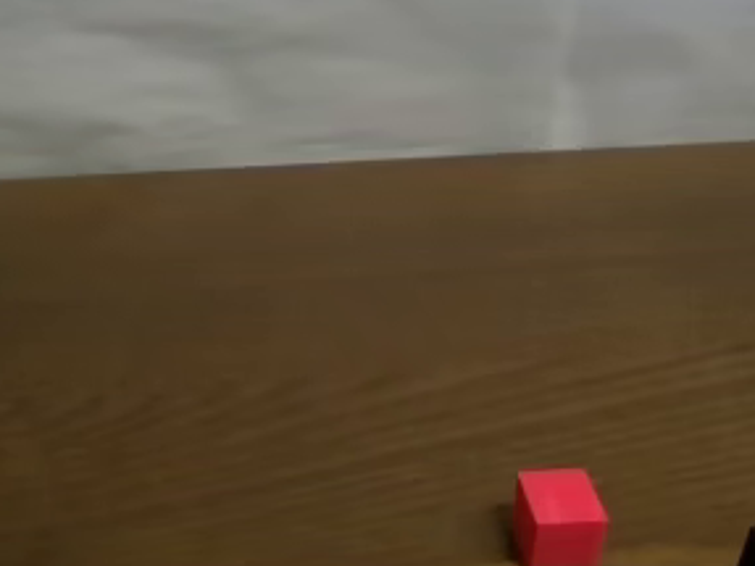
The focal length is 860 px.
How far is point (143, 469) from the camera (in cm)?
36.7
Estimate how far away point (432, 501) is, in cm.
34.7
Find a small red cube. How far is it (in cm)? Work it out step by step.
Pixel: (559, 509)
Endpoints: (514, 521), (608, 521)
Size in pixels = 608 - 514 = 94 px
True size ≈ 3.4 cm
Depth = focal length * true size / size in pixels = 860 * 3.4 / 94 = 31.1 cm
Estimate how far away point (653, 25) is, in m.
0.635
